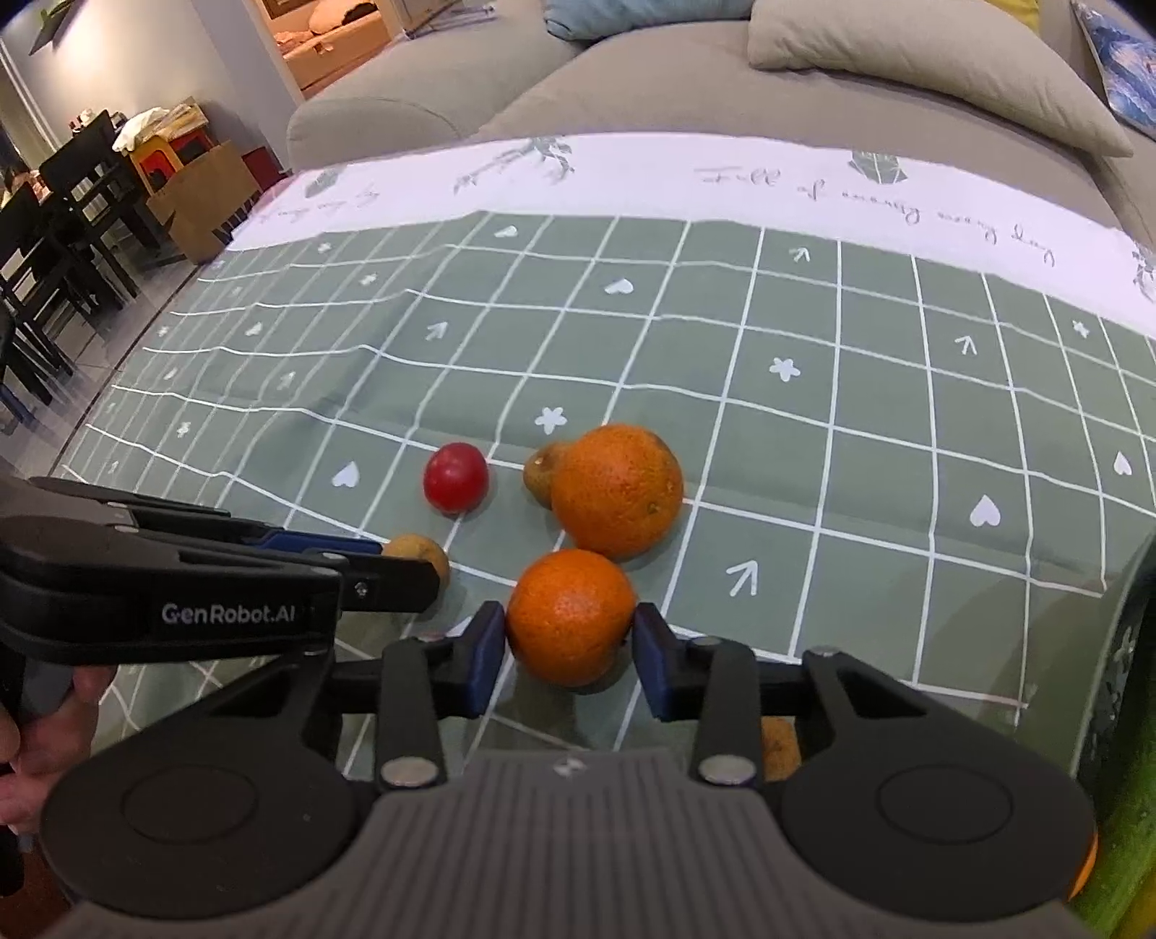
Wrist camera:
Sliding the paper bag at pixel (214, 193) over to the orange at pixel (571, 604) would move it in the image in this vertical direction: down.
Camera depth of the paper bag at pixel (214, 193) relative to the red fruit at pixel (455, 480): farther.
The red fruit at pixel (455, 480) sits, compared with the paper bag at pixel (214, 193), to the right in the photo.
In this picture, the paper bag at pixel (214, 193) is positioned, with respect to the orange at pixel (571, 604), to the left.
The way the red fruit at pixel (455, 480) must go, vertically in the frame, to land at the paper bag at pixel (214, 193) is up.
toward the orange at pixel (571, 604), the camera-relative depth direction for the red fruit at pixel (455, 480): closer
